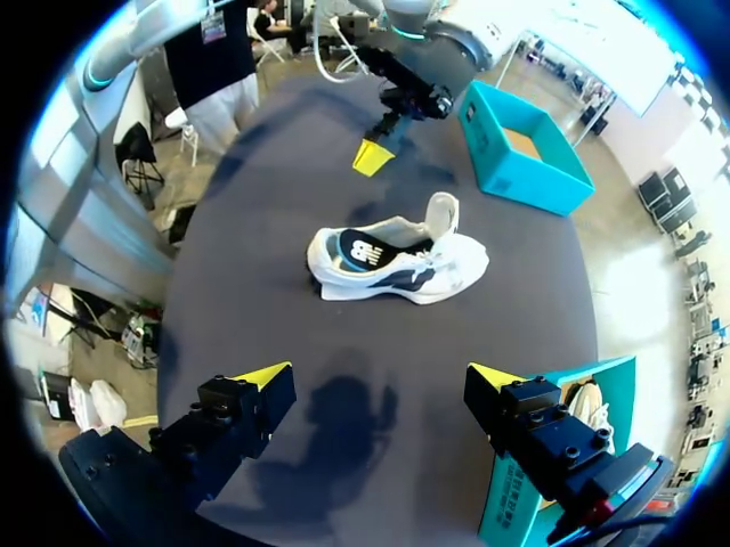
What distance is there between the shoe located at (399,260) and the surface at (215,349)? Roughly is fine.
Roughly 336 mm.

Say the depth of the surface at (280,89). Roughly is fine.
Roughly 589 mm.

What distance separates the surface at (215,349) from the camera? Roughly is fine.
Roughly 323 mm.

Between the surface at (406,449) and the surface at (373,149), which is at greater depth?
The surface at (406,449).

